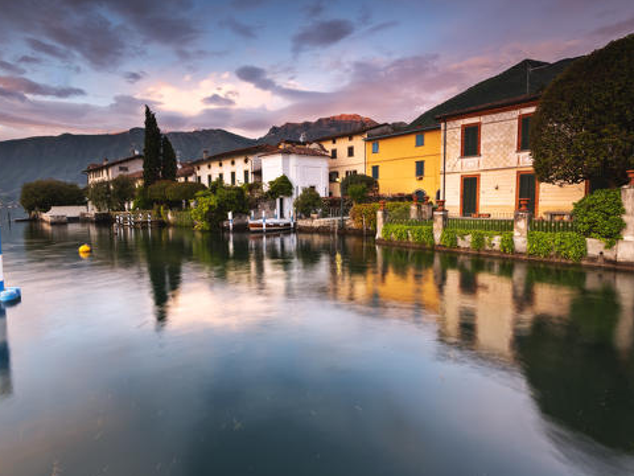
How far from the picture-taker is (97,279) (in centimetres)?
1462

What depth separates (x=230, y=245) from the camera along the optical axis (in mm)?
27080

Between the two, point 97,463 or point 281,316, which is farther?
point 281,316

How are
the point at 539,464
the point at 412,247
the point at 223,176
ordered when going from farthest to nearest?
the point at 223,176, the point at 412,247, the point at 539,464

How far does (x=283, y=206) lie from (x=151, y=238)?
46.6 ft

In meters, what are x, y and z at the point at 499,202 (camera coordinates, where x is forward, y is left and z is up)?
(24.37, -12.07, 2.32)

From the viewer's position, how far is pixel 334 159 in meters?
45.8

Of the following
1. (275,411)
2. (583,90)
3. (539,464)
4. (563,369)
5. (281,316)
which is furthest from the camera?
(583,90)

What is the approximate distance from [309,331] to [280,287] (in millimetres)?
4640

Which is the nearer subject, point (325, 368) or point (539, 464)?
point (539, 464)

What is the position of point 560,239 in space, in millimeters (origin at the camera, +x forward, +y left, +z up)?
(15676, -10356, -76)

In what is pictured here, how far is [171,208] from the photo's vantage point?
172 feet

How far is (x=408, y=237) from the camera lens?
22748 mm

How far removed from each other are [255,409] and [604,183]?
22792mm

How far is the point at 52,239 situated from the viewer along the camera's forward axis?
34316 millimetres

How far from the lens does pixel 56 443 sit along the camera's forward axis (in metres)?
4.42

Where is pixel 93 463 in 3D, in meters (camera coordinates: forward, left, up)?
(4.06, 2.37, -2.38)

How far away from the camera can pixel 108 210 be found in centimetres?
6672

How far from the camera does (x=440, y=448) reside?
13.6 ft

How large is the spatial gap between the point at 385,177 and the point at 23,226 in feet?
182

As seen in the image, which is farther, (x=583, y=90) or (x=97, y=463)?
(x=583, y=90)

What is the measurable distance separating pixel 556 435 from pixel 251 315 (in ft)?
22.0

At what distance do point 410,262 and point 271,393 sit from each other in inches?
512
